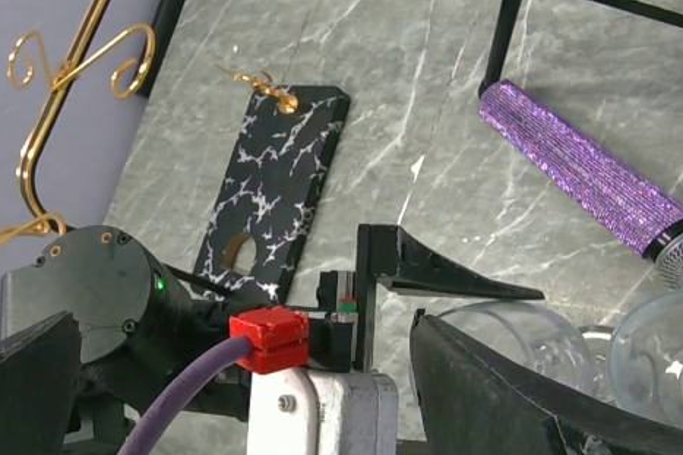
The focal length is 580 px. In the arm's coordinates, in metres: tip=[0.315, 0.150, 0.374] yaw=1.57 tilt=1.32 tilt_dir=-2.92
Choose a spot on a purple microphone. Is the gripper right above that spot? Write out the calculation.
Purple microphone: pixel (629, 205)
Where the gripper would land: (600, 415)
Offset right in the picture ≈ 0.051 m
Offset up in the picture ≈ 0.132 m
Picture right, in the arm's axes = (cos(yaw), sin(yaw)) = (cos(1.57), sin(1.57)) = (0.001, 1.000)
Picture up, in the arm's axes = (-sin(yaw), cos(yaw)) = (-1.000, 0.001)
Move = offset right × picture right + offset up × picture up = 0.051 × (0.001, 1.000) + 0.132 × (-1.000, 0.001) = (-0.132, 0.051) m
Target = tip + move = (0.315, 0.150) + (-0.132, 0.051) = (0.183, 0.201) m
Distance to move = √((-0.132)² + 0.051²) = 0.142 m
Lined up (within 0.02 m)? 0.142 ≥ 0.02, so no
